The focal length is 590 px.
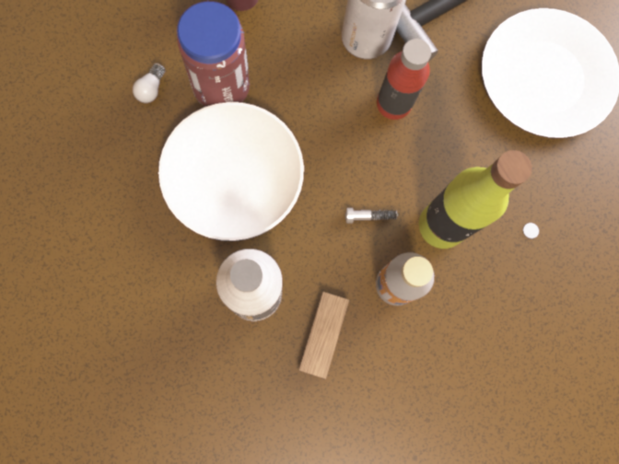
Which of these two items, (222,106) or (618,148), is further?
(618,148)

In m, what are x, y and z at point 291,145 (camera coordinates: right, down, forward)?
(-0.022, -0.106, 0.716)

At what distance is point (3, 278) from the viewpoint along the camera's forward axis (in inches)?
27.41

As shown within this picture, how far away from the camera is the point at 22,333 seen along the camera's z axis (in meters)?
0.684

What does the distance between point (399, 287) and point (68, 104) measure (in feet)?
1.549

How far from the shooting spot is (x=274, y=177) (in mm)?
731

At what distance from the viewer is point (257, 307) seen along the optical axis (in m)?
0.582

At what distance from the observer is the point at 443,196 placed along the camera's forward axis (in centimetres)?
62.3

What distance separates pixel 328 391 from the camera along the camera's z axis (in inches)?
27.07

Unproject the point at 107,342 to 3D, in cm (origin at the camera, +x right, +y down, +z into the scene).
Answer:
(-23.6, 12.9, 68.7)

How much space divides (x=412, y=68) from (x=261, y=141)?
0.675 feet

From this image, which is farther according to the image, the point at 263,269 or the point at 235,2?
the point at 235,2

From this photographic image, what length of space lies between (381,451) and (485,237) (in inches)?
11.22

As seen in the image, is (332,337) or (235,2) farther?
(235,2)

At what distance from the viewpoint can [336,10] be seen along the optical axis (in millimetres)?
788

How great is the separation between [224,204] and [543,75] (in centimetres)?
44.8

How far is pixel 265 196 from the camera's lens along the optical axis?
2.387 ft
